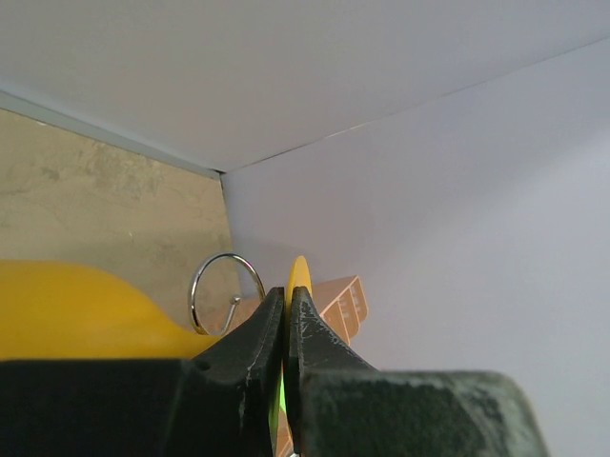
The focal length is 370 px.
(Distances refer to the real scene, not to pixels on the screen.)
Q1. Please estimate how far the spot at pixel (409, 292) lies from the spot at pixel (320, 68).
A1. 46.0 cm

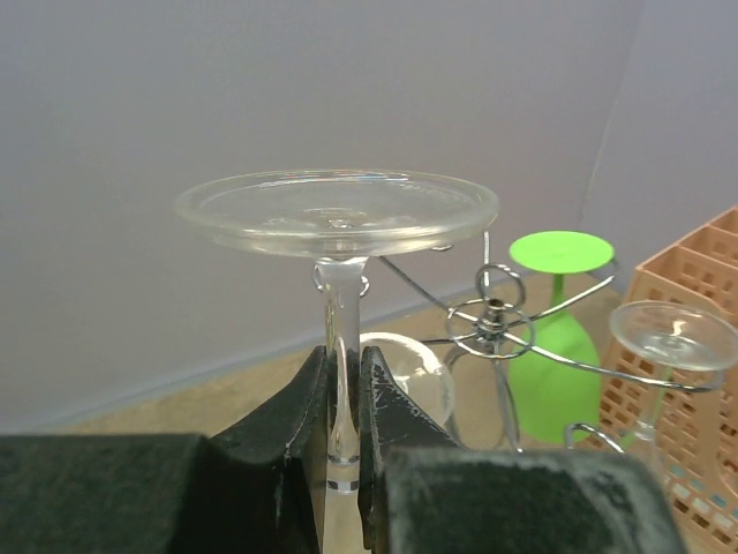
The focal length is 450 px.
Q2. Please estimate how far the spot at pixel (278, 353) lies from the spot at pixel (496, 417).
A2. 35.3 cm

